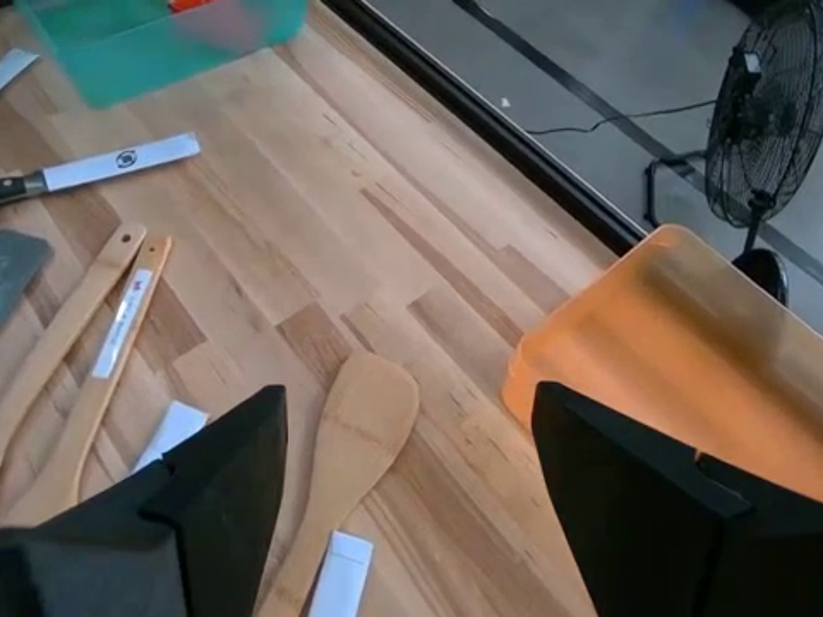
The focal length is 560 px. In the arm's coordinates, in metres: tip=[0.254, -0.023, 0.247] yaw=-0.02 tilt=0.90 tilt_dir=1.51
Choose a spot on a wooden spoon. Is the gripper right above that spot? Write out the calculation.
Wooden spoon: pixel (369, 413)
Where the gripper would land: (363, 562)
Error right in the image ≈ 0.004 m
Error up in the image ≈ 0.096 m
Image right, in the arm's axes = (cos(yaw), sin(yaw)) = (cos(-0.02), sin(-0.02)) = (1.000, -0.020)
Image up, in the arm's axes = (-sin(yaw), cos(yaw)) = (0.020, 1.000)
Move = error right * image right + error up * image up = 0.004 * (1.000, -0.020) + 0.096 * (0.020, 1.000) = (0.006, 0.096) m
New position = tip + move = (0.254, -0.023) + (0.006, 0.096) = (0.260, 0.073) m
Length of the move = sqrt(0.006^2 + 0.096^2) = 0.096 m
Lined up (within 0.02 m)? 0.096 >= 0.02, so no
